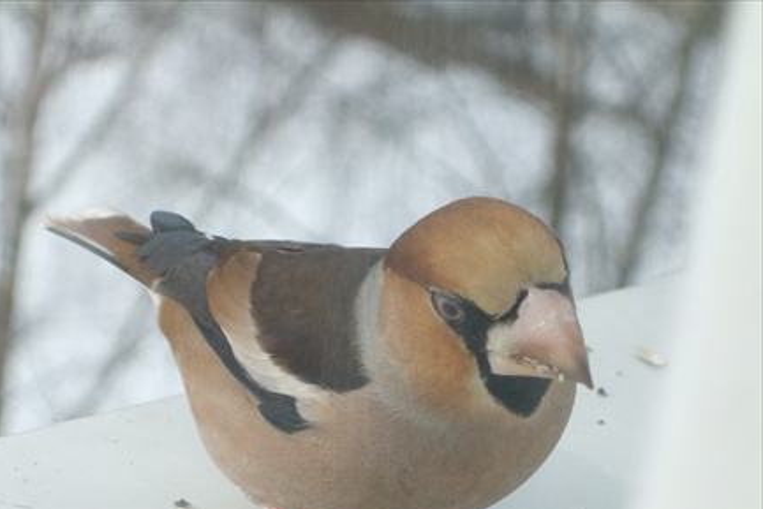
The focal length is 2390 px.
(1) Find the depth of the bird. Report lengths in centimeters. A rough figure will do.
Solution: 58 cm
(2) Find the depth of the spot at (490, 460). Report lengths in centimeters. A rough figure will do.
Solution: 57 cm
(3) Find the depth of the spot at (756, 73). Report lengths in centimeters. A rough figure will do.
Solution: 39 cm
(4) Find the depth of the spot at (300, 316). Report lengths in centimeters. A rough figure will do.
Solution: 60 cm
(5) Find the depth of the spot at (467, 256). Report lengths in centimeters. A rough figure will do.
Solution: 55 cm
